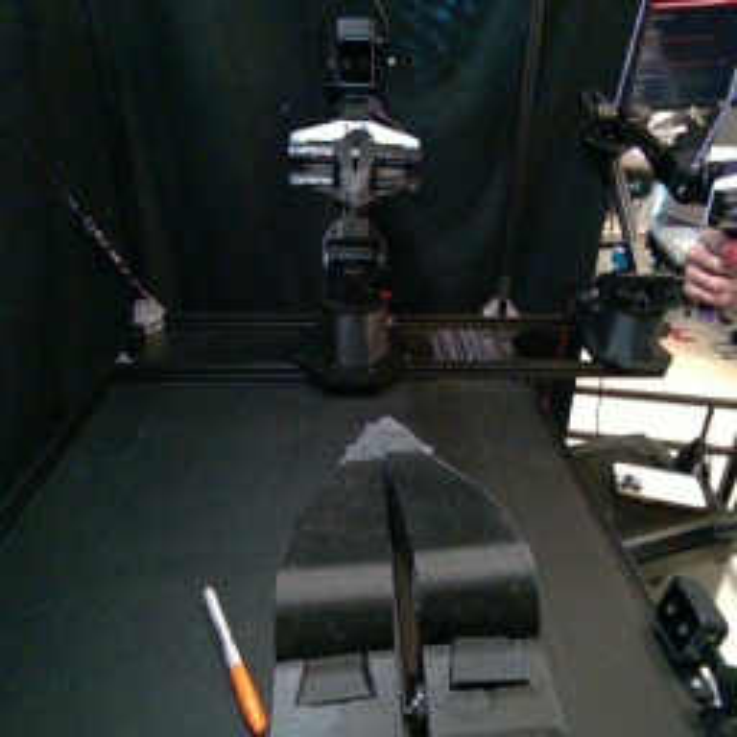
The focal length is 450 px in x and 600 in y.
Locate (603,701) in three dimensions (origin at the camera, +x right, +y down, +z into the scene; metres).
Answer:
(0.215, 0.224, 0.407)

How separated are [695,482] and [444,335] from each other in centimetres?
51.8

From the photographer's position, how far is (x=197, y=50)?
81.9cm

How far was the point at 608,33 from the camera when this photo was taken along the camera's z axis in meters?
0.827

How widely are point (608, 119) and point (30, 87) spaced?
93.1 cm

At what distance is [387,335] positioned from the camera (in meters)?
0.814

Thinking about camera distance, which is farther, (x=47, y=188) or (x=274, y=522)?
(x=47, y=188)

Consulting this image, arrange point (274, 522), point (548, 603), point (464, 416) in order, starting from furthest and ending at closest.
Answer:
1. point (464, 416)
2. point (274, 522)
3. point (548, 603)

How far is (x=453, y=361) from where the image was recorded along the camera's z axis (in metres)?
0.827

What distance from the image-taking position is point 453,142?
0.876m

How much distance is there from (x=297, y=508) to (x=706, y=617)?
431mm

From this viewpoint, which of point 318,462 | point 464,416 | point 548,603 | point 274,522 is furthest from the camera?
point 464,416

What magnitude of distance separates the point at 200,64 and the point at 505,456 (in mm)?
748

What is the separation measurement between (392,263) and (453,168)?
0.609ft

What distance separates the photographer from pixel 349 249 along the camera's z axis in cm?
75.4

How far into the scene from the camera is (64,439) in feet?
2.096

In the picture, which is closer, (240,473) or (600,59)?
(240,473)

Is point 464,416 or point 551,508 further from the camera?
point 464,416

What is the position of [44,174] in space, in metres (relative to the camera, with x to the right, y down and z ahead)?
(-0.461, -0.214, 0.636)

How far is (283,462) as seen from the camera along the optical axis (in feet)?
2.072

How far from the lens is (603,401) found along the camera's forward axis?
1404mm

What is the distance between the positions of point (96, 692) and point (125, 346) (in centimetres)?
54.4

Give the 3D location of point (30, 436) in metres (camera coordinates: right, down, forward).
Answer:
(-0.457, 0.063, 0.604)
